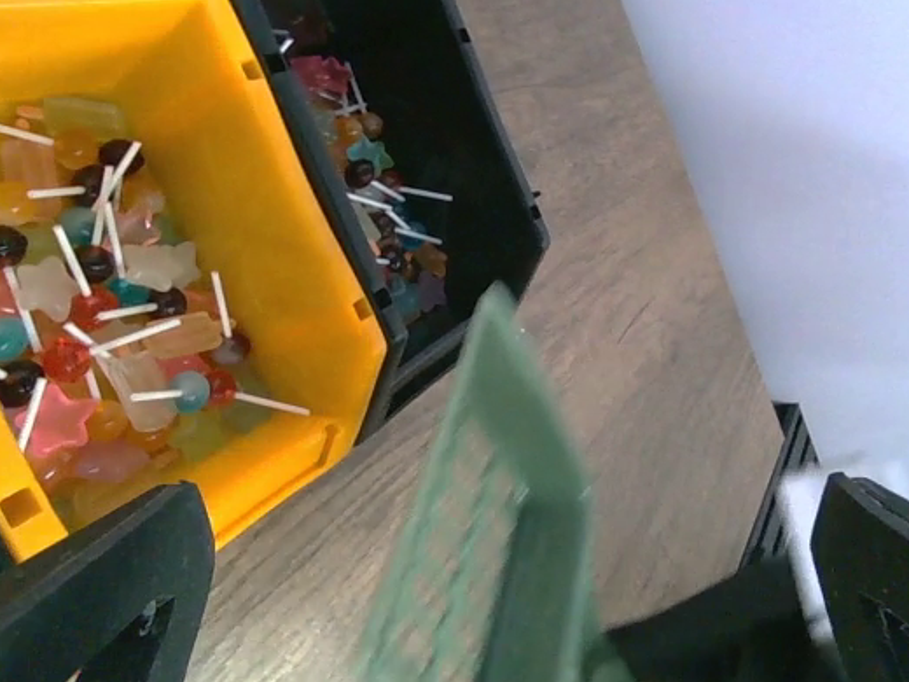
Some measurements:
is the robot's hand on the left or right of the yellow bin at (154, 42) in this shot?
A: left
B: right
B
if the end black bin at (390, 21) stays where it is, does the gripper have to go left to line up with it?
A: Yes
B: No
A
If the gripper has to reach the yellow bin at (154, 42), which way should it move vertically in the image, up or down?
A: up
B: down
A
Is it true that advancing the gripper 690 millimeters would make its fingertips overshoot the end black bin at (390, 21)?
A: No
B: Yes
B
